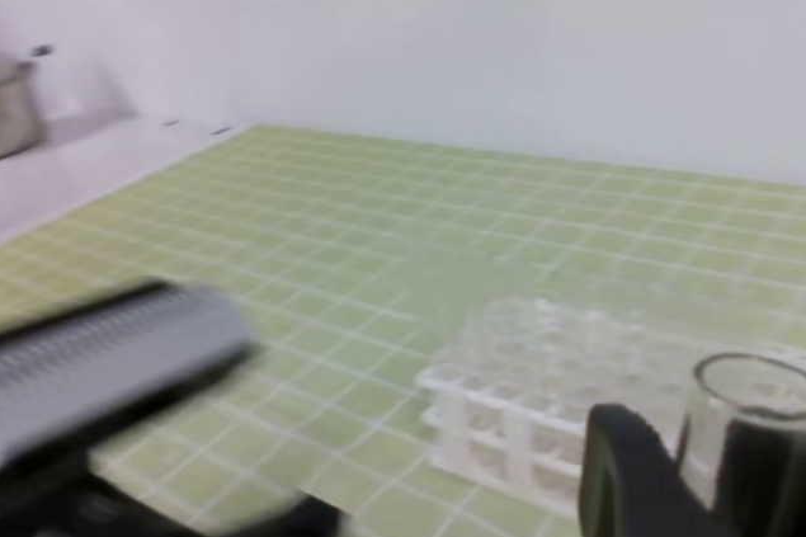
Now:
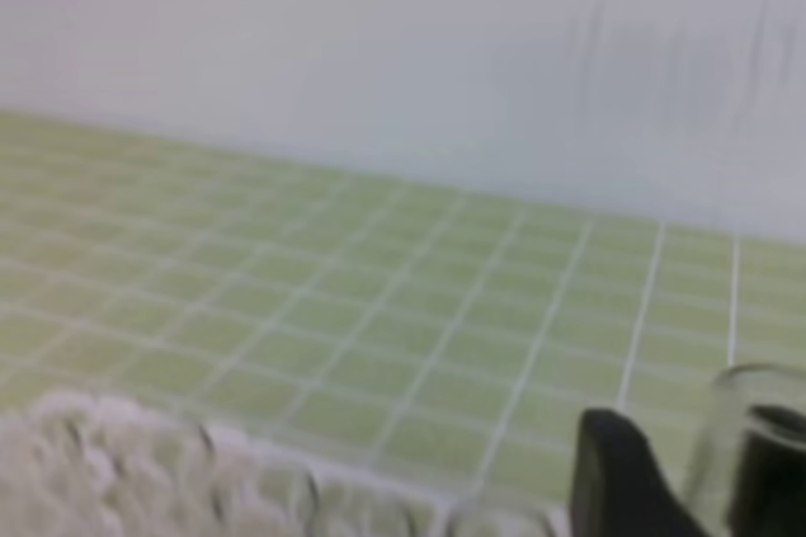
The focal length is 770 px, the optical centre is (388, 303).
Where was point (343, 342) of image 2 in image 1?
[655, 287]
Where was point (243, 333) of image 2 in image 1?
[584, 282]
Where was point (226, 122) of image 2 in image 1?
[553, 139]
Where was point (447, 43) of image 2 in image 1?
[734, 67]
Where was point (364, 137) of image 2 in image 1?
[665, 143]
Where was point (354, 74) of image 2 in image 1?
[657, 96]
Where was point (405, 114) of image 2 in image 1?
[699, 123]
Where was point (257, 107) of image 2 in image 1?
[578, 126]
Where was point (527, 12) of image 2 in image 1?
[800, 39]
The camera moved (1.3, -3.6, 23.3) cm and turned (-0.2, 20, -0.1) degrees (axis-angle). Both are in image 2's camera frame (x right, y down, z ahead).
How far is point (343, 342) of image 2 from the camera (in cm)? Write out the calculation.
In image 1: (655, 287)
Lens distortion: small
Corrected for the turn = (655, 287) rotated by (0.2, -20, 0.1) degrees = (376, 285)
Disparity in y = 285 - 342 = -57 px
Pixels from centre = 285 - 303 = -18 px
Depth = (focal length * move down - pixels from centre * move ahead) / disparity = (770 * (-3.6) - (-18) * 23.3) / (-57) = (-2772 - (-419.4)) / (-57) = -2352.6 / (-57) = 41.3 cm
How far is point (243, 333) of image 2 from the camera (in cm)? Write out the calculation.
In image 1: (584, 282)
Lens distortion: small
Corrected for the turn = (584, 282) rotated by (0.2, -20, 0.1) degrees = (311, 280)
Disparity in x = 311 - 243 = 68 px
Pixels from centre = 311 - 388 = -77 px
Depth = (focal length * move right - pixels from centre * move ahead) / disparity = (770 * 1.3 - (-77) * 23.3) / 68 = (1001 - (-1794.1)) / 68 = 2795.1 / 68 = 41.1 cm
